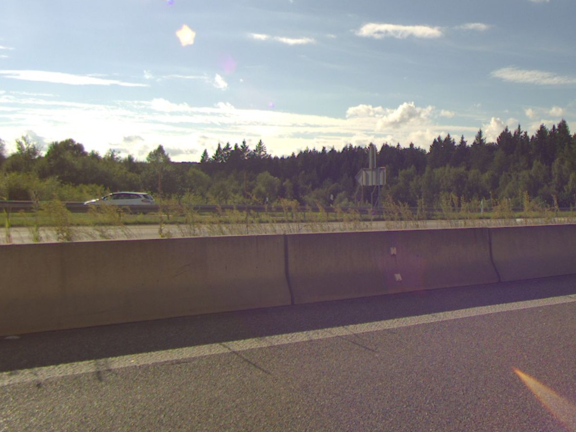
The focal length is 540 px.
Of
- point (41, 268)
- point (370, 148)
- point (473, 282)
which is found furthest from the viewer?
point (370, 148)

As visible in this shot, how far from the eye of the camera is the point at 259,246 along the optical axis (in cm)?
672

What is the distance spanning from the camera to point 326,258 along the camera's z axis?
282 inches

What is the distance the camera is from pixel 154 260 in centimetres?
616

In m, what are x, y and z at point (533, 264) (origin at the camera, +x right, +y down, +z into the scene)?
(4.00, 0.77, 8.58)

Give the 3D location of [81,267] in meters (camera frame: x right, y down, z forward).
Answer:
(-2.10, 0.50, 5.87)

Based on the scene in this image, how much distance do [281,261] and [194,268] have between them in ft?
3.56

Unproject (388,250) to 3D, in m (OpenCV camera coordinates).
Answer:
(1.42, 0.47, 7.54)

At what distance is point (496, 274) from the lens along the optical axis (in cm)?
814

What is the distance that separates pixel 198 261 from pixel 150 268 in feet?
1.79

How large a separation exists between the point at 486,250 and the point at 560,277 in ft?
3.98

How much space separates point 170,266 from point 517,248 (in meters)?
5.57

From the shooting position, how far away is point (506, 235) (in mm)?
8479

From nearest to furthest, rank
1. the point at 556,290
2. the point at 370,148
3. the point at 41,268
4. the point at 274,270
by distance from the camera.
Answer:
the point at 41,268
the point at 274,270
the point at 556,290
the point at 370,148

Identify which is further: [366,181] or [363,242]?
[366,181]

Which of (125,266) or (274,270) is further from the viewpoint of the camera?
(274,270)

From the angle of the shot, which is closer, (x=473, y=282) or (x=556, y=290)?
(x=556, y=290)

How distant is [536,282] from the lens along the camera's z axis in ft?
25.6

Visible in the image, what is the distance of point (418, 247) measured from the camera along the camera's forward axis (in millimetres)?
7738

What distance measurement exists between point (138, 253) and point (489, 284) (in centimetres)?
488

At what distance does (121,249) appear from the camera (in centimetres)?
607

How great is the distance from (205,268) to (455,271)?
372 cm

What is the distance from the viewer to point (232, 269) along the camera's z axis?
21.5 feet
